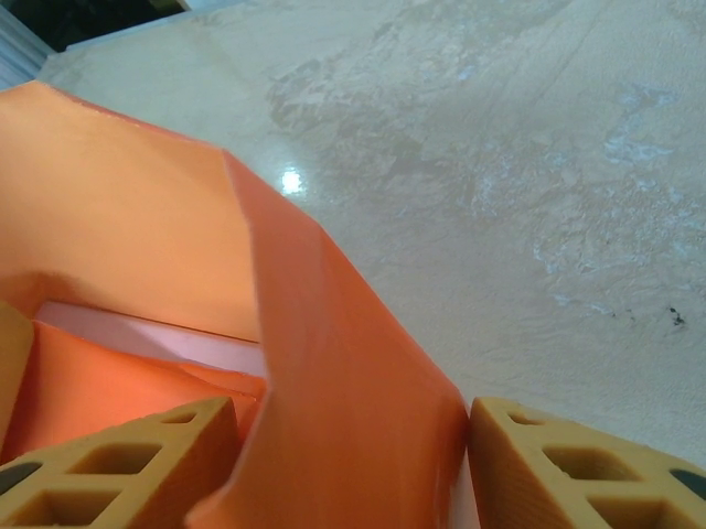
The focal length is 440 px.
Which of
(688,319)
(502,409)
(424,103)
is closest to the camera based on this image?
(502,409)

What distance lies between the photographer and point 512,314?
0.752ft

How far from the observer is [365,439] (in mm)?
77

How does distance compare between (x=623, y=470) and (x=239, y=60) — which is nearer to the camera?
(x=623, y=470)

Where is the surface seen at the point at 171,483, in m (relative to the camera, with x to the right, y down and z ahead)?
(-0.027, 0.033, 0.064)

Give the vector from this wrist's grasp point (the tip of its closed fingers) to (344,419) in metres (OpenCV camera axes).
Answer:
(-0.002, -0.006, -0.018)

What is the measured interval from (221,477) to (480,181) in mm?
233

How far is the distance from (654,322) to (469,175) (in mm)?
129

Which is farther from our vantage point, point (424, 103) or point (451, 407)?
point (424, 103)

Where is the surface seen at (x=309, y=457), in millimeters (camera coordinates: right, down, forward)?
(-7, 31, 69)

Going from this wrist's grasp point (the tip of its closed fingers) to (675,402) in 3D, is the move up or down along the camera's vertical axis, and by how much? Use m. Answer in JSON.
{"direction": "down", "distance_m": 0.027}

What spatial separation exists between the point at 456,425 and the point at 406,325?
15.6cm

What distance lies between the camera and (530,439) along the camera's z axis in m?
0.072

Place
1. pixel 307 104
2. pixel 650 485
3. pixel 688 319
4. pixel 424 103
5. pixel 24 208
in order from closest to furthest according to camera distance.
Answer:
pixel 650 485 < pixel 24 208 < pixel 688 319 < pixel 424 103 < pixel 307 104

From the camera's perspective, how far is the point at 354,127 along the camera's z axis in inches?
13.06

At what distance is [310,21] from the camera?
0.414 meters

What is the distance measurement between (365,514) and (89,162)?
0.295ft

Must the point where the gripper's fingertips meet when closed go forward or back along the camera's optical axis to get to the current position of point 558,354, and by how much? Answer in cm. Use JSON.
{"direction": "forward", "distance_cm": 11.9}

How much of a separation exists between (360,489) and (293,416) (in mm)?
18

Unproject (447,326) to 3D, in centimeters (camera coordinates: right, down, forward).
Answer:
(5.4, 3.6, 24.0)

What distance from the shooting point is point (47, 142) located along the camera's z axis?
0.092m

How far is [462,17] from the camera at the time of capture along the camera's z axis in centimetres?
33.5

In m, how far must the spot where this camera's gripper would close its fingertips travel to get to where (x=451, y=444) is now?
0.022

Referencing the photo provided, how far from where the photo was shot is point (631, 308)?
209mm

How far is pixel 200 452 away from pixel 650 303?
0.215 metres

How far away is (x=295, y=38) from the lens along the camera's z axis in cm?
41.3
